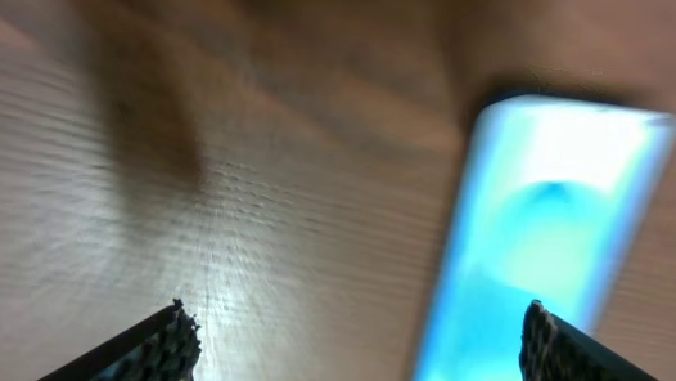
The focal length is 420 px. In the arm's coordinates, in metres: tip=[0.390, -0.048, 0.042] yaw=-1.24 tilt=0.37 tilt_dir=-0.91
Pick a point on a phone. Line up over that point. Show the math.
Phone: pixel (569, 155)
Where the gripper would land: (308, 240)
Error right in the picture ≈ 0.097 m
Error up in the picture ≈ 0.024 m
Picture right, in the arm's axes = (cos(yaw), sin(yaw)) = (cos(-1.24), sin(-1.24)) = (0.325, -0.946)
Picture up, in the arm's axes = (-sin(yaw), cos(yaw)) = (0.946, 0.325)
Move = error right × picture right + error up × picture up = 0.097 × (0.325, -0.946) + 0.024 × (0.946, 0.325) = (0.054, -0.084) m
New position = tip + move = (0.390, -0.048) + (0.054, -0.084) = (0.444, -0.132) m
Distance to move = √(0.054² + (-0.084)²) = 0.100 m
Already lined up (within 0.02 m)? 0.100 ≥ 0.02, so no
